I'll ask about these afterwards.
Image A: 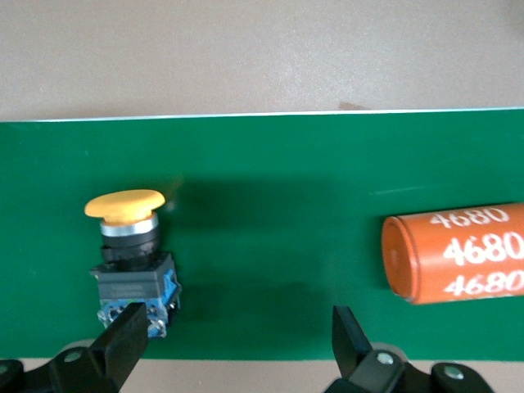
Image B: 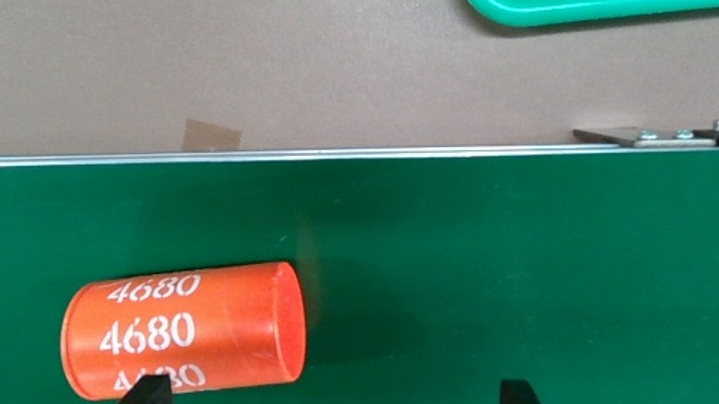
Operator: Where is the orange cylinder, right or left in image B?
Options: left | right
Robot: left
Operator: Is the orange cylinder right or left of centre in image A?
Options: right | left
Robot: right
